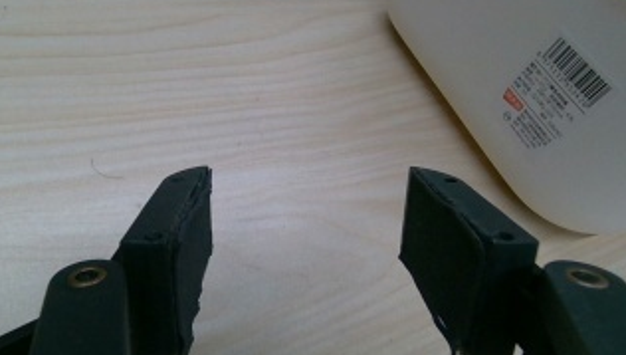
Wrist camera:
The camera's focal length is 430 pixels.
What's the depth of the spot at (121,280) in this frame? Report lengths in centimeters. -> 6.6 cm.
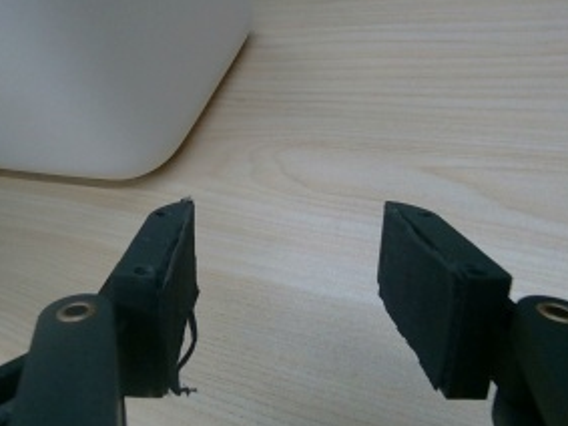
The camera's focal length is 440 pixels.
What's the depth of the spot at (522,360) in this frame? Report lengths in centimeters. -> 6.5 cm.
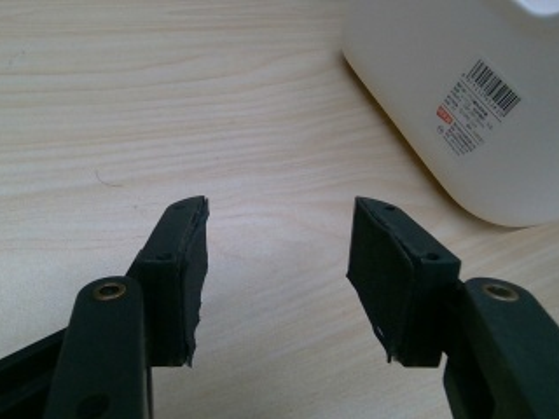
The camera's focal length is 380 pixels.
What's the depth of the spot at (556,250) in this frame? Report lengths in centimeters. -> 20.1 cm.
